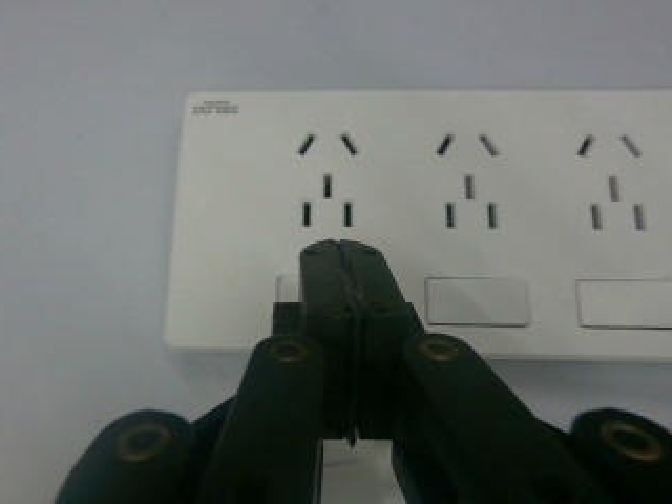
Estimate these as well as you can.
Input: The point at (223, 313) is less than 6 cm from camera, true?
Output: no
Input: Between the point at (574, 250) and the point at (135, 463), what's the distance?
Output: 13.4 cm
Input: Estimate the camera's range to the point at (135, 463).
Output: 5.2 cm
Input: Range to the point at (164, 106)?
Output: 17.9 cm
Input: Estimate depth: the point at (618, 244).
Output: 14.4 cm
Input: Based on this photo, what's the distance between the point at (223, 313) and the point at (164, 106)?
Output: 9.5 cm
Input: What depth would a depth sensor at the camera report for the point at (286, 349)?
Output: 7.3 cm
Input: What distance is the point at (574, 250) from the camera at?
Output: 14.3 cm
